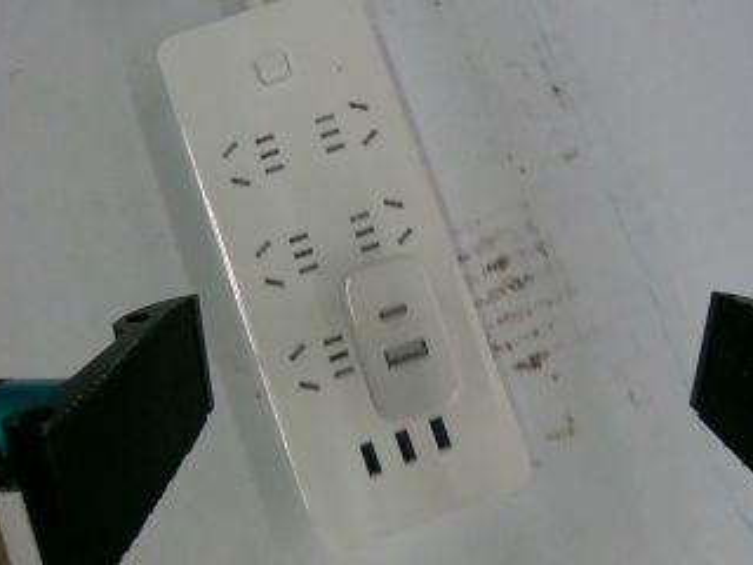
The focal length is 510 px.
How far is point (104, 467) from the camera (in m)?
0.07
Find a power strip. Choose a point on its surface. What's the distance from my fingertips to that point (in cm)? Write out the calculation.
Where the fingertips would meet: at (435, 311), depth ≈ 11.2 cm
Power strip: at (403, 441), depth ≈ 19.3 cm
Ahead = object depth - fingertip depth = 19.3 - 11.2 = 8.1 cm
Right of the fingertips ≈ -0.5 cm
Down from the fingertips ≈ 5.4 cm
Total distance = √(ahead² + right² + down²) = √(8.1² + (-0.5)² + 5.4²) = 9.7 cm
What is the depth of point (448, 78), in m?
0.24
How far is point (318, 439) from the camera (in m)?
0.19
